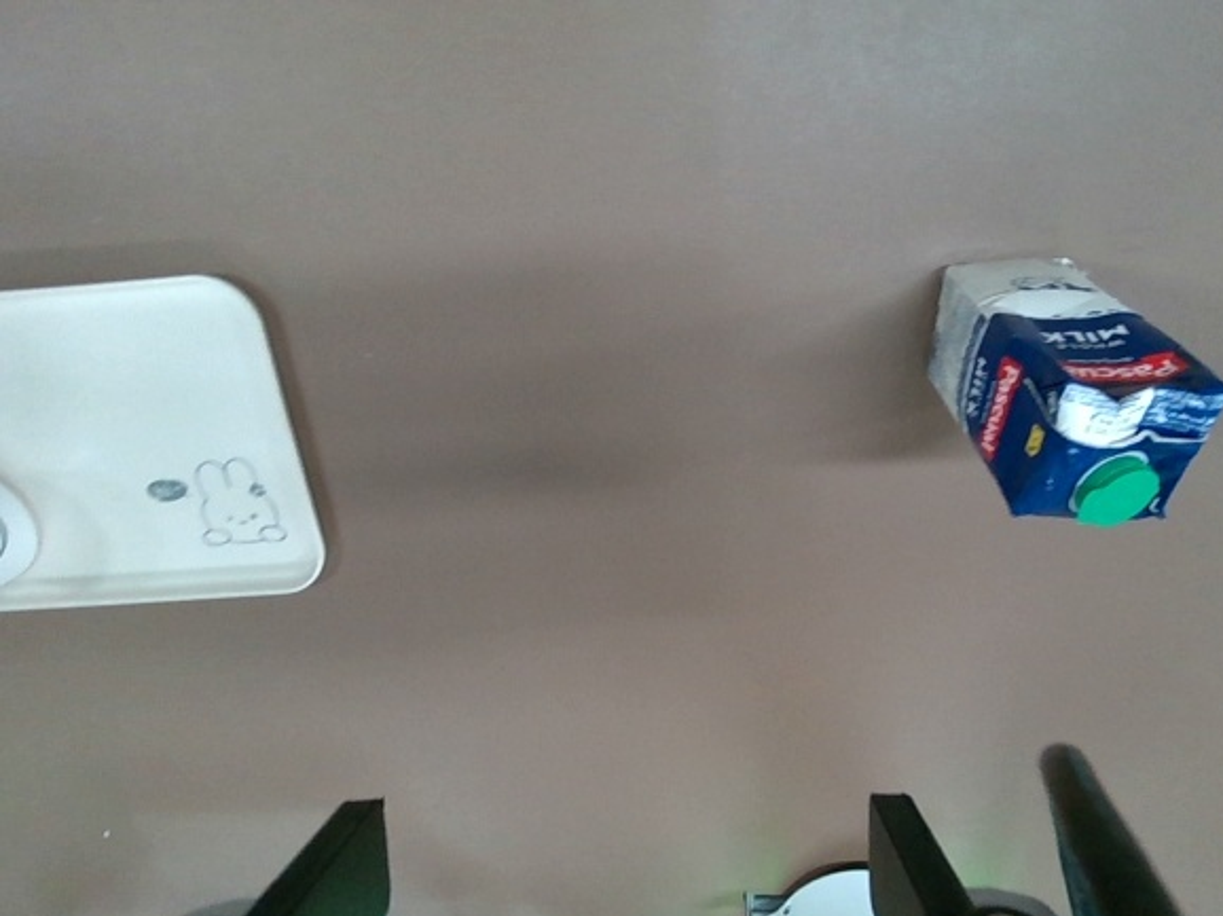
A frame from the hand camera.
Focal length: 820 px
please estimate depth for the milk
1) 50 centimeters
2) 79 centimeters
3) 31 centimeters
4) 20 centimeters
3
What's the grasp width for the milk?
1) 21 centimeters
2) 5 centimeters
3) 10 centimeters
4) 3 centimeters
3
